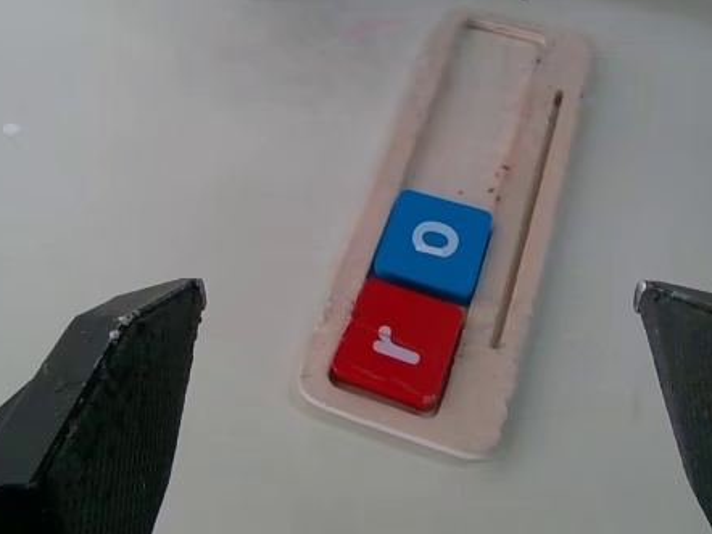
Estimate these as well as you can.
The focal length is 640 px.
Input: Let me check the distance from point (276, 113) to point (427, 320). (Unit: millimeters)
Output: 99mm
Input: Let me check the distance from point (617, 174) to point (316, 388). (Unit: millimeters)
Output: 127mm
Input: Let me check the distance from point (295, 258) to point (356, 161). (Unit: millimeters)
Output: 42mm
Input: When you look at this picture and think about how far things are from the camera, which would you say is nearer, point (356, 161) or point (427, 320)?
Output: point (427, 320)
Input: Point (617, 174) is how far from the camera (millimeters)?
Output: 217mm
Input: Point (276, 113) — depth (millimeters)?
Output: 230mm
